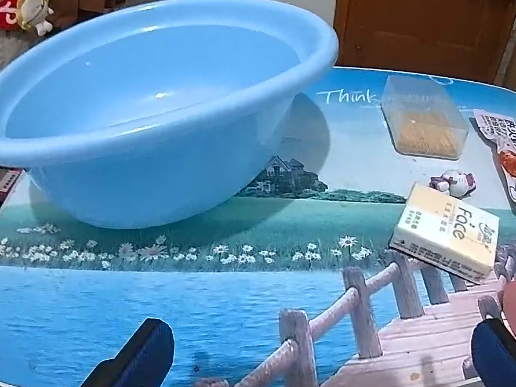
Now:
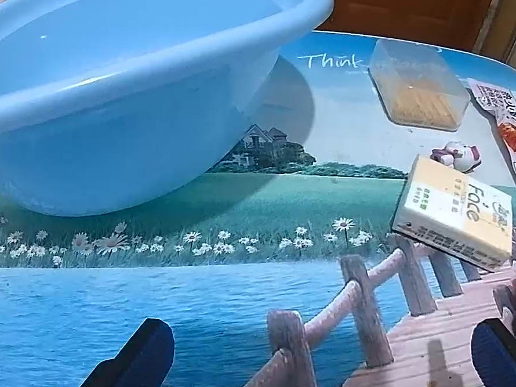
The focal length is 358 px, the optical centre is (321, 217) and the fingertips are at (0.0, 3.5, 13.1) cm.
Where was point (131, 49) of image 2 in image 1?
[167, 89]
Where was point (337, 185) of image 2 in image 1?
[345, 209]
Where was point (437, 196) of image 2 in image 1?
[427, 218]
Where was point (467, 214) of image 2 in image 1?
[453, 233]
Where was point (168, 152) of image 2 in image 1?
[203, 180]
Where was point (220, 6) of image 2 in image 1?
[245, 53]
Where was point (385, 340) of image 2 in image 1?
[376, 337]
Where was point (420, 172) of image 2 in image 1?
[415, 197]
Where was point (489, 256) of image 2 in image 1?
[474, 270]
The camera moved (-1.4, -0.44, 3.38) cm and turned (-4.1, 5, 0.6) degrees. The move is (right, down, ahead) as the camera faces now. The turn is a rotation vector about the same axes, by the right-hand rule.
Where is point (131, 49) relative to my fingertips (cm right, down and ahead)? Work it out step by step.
In image 1: (167, 89)
Lens distortion: too large to triangulate
Depth by eye ≈ 23.3 cm
Right of the camera ≈ -15.2 cm
Down from the camera ≈ -13.4 cm
From the fingertips = (right, down, depth) - fingertips = (-15.2, -13.4, 23.3) - (0.0, 3.5, 13.1) = (-15.2, -16.9, 10.2) cm
Would the fingertips close on that exact spot? no
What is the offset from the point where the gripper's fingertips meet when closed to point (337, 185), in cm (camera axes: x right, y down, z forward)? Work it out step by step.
In image 1: (345, 209)
Lens distortion: small
Corrected for the turn = (345, 209) rotated by (4.1, -5, -0.6) degrees = (314, 183)
Parallax in x = 314 - 337 = -23 px
Pixels from centre = 314 - 321 = -7 px
Depth = (focal length · move right - pixels from centre · move ahead) / parallax = (358 · (-1.4) - (-7) · 3.38) / (-23) = (-501.2 - (-23.66)) / (-23) = -477.54 / (-23) = 20.8 cm
Right of the camera = (x - centre x) · depth / focal length = (337 - 321) · 20.8 / 358 = 0.9 cm
Down from the camera = (y - centre y) · depth / focal length = (185 - 217) · 20.8 / 358 = -1.9 cm
From the fingertips = (right, down, depth) - fingertips = (0.9, -1.9, 20.8) - (0.0, 3.5, 13.1) = (0.9, -5.4, 7.7) cm
Would the fingertips close on that exact spot? no
